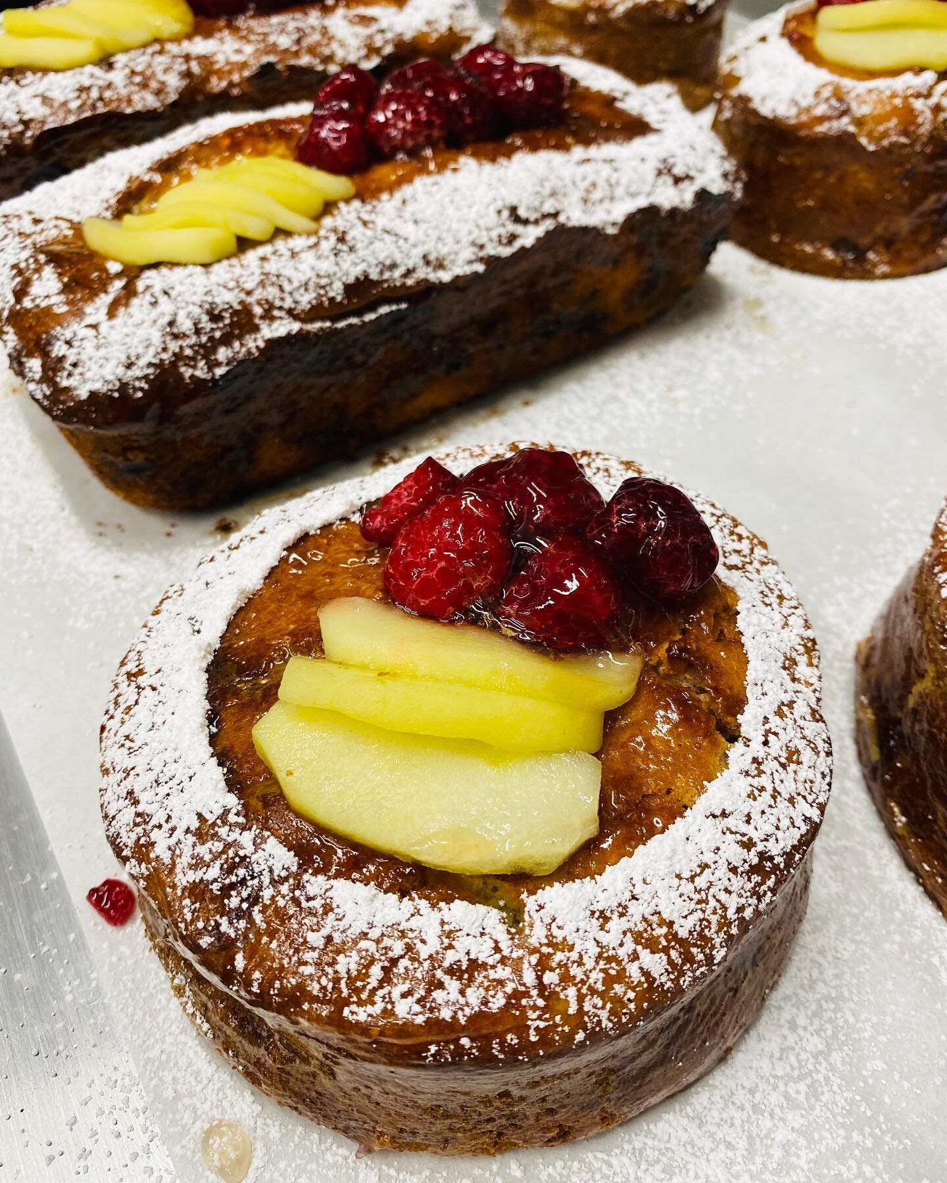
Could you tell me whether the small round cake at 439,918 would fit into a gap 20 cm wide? Yes.
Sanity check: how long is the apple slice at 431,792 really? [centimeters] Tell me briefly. About 5.3 cm, I think.
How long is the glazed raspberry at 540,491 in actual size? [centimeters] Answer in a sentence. It's about 2.3 cm long.
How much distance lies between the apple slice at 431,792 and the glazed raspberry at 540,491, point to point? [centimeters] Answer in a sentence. It's about 5.8 cm.
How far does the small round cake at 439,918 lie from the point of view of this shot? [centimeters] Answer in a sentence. That's 21.2 cm.
